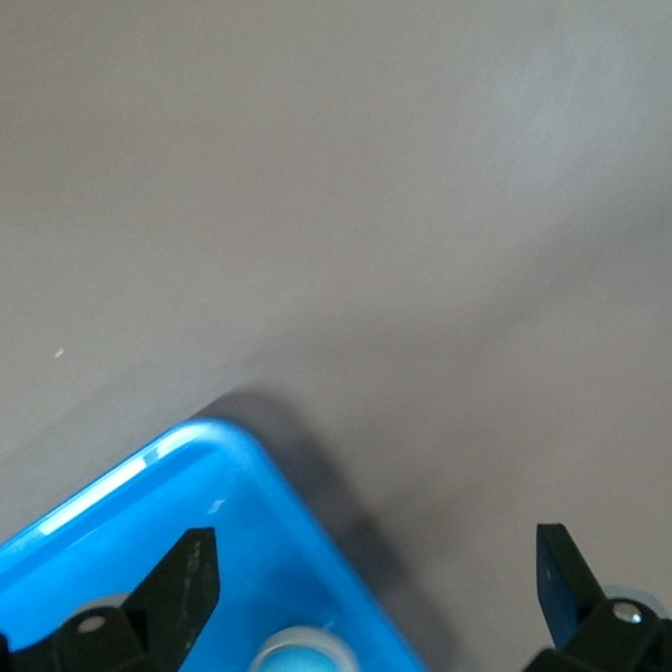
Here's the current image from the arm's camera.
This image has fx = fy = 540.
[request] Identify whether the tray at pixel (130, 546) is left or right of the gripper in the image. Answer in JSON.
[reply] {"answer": "left"}
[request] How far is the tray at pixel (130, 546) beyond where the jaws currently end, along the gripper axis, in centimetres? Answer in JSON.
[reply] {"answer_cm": 15.4}
